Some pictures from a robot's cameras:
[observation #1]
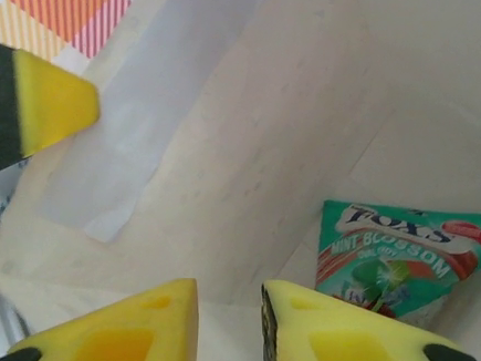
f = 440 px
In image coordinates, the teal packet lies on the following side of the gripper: right.
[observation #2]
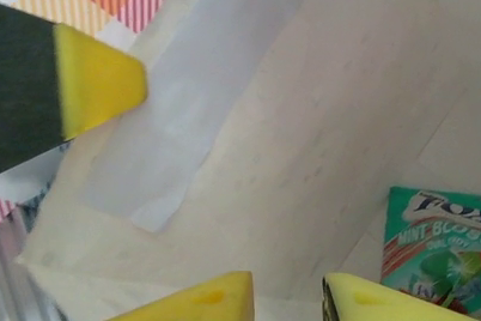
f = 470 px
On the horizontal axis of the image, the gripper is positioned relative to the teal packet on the left.
